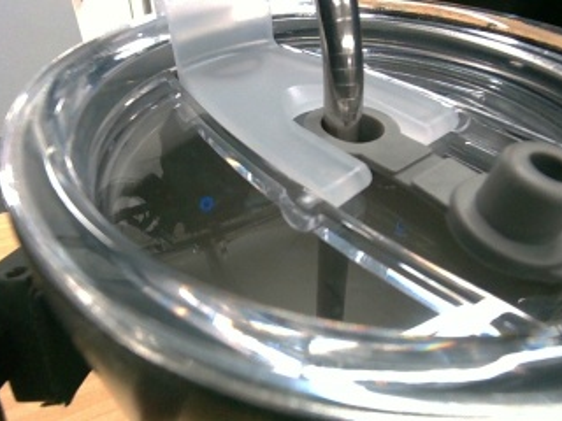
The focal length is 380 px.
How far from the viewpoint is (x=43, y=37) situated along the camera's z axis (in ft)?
4.67

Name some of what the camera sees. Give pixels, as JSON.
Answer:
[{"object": "metal straw", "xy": [339, 53]}, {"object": "clear lid", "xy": [276, 220]}]

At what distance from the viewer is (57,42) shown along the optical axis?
1.45 metres

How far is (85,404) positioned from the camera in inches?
11.41

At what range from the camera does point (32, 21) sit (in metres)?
1.38
